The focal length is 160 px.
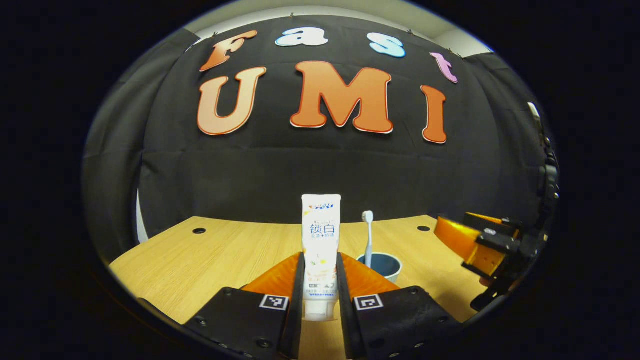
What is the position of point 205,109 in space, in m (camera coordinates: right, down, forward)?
(-0.470, -0.355, 0.470)

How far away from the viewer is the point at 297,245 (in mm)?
485

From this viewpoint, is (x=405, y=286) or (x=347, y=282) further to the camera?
(x=405, y=286)

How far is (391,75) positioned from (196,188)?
3.340ft

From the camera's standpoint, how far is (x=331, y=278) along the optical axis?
110mm

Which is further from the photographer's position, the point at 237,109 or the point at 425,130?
the point at 425,130

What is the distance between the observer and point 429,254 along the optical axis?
36.8cm

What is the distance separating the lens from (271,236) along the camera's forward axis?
541mm

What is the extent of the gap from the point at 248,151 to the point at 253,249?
389mm

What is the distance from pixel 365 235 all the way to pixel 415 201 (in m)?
0.32

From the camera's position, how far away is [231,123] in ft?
1.65

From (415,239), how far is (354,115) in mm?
567

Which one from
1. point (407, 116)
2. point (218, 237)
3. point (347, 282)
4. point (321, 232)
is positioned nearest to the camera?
point (347, 282)

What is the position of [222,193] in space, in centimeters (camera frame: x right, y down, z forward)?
(-39.9, 4.4, 58.0)

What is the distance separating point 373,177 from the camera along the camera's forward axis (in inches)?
23.79

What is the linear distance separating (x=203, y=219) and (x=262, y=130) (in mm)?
531

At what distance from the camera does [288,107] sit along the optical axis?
504 mm

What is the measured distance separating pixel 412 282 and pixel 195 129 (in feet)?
3.11

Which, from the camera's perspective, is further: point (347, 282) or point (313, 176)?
point (313, 176)

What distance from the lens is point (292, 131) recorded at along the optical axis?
1.745 ft

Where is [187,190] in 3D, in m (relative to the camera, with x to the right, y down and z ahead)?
(-0.604, 0.033, 0.552)

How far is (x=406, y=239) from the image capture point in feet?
1.59

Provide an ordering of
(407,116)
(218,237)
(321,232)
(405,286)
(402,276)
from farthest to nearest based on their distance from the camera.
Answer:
(407,116) > (218,237) > (402,276) > (405,286) > (321,232)
